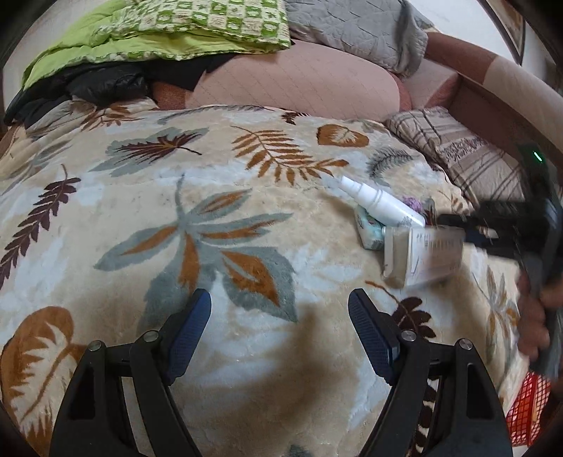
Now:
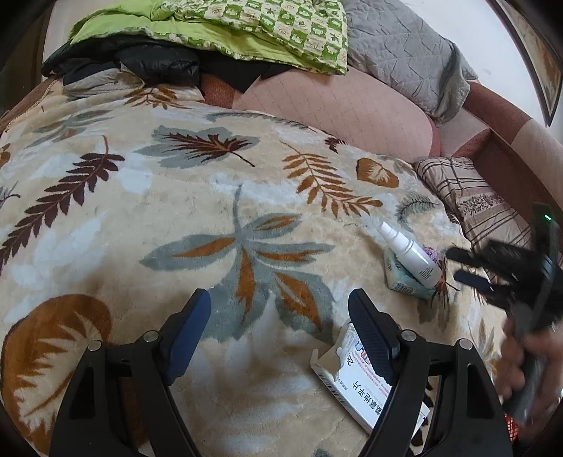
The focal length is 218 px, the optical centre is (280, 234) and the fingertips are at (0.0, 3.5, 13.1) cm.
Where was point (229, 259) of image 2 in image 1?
[172, 246]
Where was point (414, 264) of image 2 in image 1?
[389, 216]
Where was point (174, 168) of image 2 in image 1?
[123, 175]
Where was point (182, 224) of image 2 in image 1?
[129, 223]
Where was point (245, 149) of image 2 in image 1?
[193, 141]
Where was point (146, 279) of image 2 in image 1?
[99, 280]
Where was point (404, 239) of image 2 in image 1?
[371, 191]
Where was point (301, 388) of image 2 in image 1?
[261, 375]
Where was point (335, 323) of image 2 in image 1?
[297, 296]
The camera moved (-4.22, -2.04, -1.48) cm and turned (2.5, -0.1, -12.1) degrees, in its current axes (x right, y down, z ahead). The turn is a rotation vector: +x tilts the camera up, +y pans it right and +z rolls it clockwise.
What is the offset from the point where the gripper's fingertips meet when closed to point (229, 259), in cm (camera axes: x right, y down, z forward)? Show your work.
Same point in image 1: (172, 246)
Lens distortion: too large to triangulate
Depth ~ 16.5 cm
Right of the camera = (x - centre x) * depth / focal length = (229 - 280) * 16.5 / 218 = -3.9 cm
Down from the camera = (y - centre y) * depth / focal length = (259 - 234) * 16.5 / 218 = 1.9 cm
From the fingertips = (right, down, depth) - fingertips = (-3.9, 1.9, 16.5) - (0.0, 3.5, 13.1) = (-3.9, -1.6, 3.4) cm
Would closing now pinch that exact spot? no
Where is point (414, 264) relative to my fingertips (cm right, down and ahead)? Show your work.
Same point in image 1: (389, 216)
Lens distortion: too large to triangulate
Depth ~ 20.7 cm
Right of the camera ~ 14.9 cm
Down from the camera ~ 3.4 cm
From the fingertips = (right, down, depth) - fingertips = (14.9, 3.4, 20.7) - (0.0, 3.5, 13.1) = (14.9, -0.1, 7.6) cm
Would closing now pinch that exact spot? no
